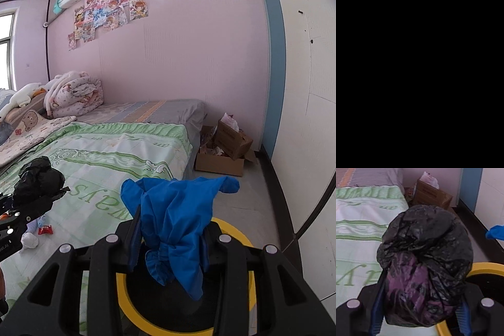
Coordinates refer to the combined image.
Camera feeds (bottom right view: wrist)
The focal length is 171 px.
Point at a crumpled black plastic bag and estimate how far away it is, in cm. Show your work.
Location: (425, 262)
Opposite edges: (386, 271), (472, 259)
Size in pixels = sqrt((472 - 386)**2 + (271 - 259)**2) = 87 px
Actual size ~ 4.8 cm
Distance from the camera = focal length * actual size / size in pixels = 171 * 4.8 / 87 = 9.4 cm
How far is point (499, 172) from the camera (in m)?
1.02
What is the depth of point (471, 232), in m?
1.50
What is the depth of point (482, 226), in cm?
129.4
